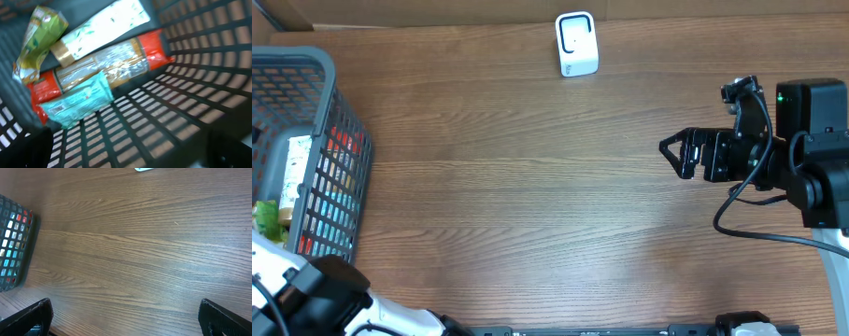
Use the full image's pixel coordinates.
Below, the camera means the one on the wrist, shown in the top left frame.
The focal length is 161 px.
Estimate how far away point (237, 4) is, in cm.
20.3
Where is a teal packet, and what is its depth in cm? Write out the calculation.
Position in the image: (77, 101)
Edges: (49, 119), (109, 87)
Size in the image = sqrt((109 - 49)**2 + (119 - 87)**2) = 68 px
True size ~ 12.8 cm
Depth = focal length * true size / size in the image = 161 * 12.8 / 68 = 30.3 cm
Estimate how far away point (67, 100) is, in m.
0.295
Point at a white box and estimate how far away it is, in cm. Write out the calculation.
Position in the image: (104, 19)
Edges: (54, 56), (140, 4)
Size in the image = sqrt((140 - 54)**2 + (56 - 4)**2) = 100 px
True size ~ 20.6 cm
Depth = focal length * true size / size in the image = 161 * 20.6 / 100 = 33.2 cm
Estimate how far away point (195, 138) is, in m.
0.176
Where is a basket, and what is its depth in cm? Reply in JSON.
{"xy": [225, 48], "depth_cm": 24.5}
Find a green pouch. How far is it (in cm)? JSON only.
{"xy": [37, 42], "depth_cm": 26.8}
